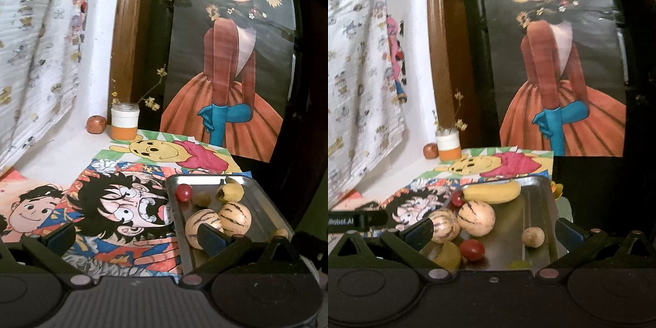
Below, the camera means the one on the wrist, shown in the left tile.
Tell me the width of the brown-red round fruit at (97, 124) in the real world. In centimetres, please. No need to be exact.
6 cm
Distance between the white-and-orange jar at (125, 121) and the brown-red round fruit at (97, 124) please
In centimetres, please. No need to be exact.
11 cm
